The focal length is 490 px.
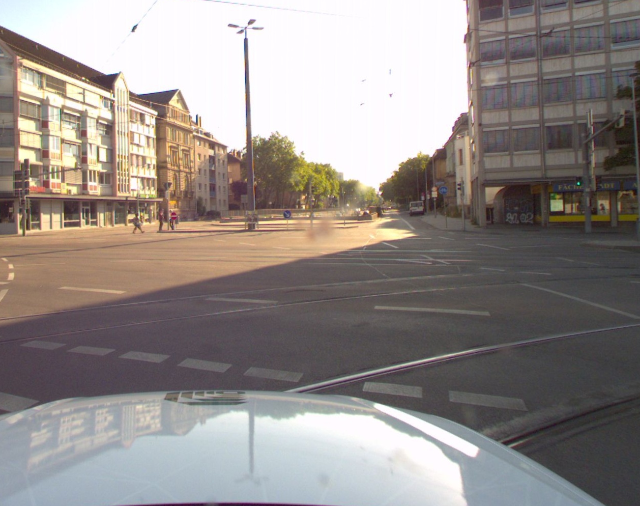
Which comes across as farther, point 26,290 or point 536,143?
point 536,143

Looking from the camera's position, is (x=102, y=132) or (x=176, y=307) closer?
(x=176, y=307)

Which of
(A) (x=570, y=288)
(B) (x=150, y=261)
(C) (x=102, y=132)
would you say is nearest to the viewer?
(A) (x=570, y=288)

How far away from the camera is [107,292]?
874 centimetres

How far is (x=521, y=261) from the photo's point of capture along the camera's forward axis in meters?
14.6

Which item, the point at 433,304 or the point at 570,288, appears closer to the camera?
the point at 433,304

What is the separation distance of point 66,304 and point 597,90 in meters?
37.2

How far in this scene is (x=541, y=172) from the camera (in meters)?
37.2

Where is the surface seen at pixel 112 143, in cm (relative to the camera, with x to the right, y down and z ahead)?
(-2568, -1315, 5614)

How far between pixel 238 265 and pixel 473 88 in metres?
34.2

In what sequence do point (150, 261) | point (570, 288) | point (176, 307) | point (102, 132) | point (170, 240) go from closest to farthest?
point (176, 307) < point (570, 288) < point (150, 261) < point (170, 240) < point (102, 132)

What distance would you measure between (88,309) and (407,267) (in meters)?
8.10

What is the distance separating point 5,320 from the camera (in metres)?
6.37

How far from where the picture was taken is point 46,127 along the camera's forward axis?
43.4 meters

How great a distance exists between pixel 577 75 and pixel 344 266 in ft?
98.6

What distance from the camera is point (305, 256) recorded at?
16320 mm

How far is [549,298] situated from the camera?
29.5 feet

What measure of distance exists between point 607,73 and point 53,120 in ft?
148

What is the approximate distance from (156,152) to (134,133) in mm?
11363

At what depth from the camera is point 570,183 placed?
35.4 m

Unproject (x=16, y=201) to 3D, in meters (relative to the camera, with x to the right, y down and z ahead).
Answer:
(-27.93, -4.40, 40.06)

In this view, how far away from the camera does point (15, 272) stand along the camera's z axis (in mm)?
11342

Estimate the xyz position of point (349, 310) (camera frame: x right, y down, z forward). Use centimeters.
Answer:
(32, 81, 764)
